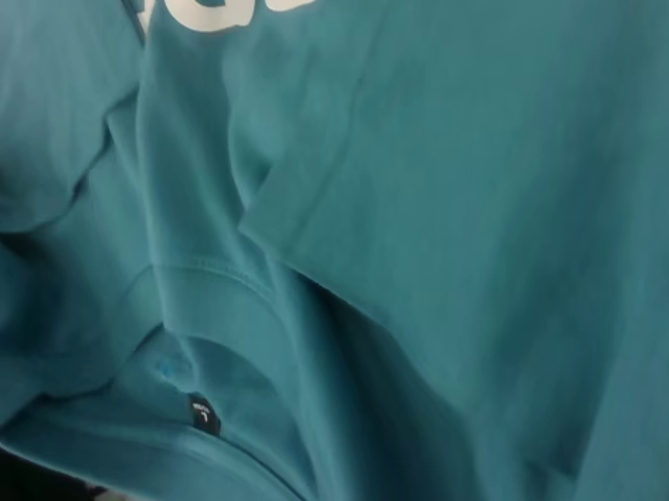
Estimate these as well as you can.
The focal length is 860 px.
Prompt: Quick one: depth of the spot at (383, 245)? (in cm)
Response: approximately 24.4 cm

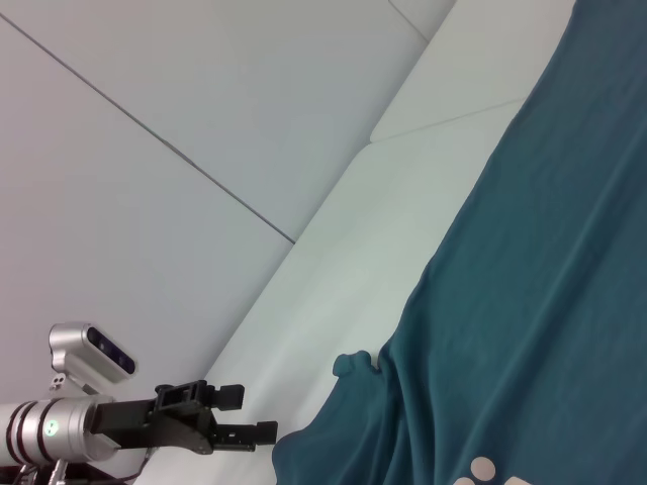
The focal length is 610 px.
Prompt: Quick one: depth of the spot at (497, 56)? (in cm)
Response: approximately 74.0 cm

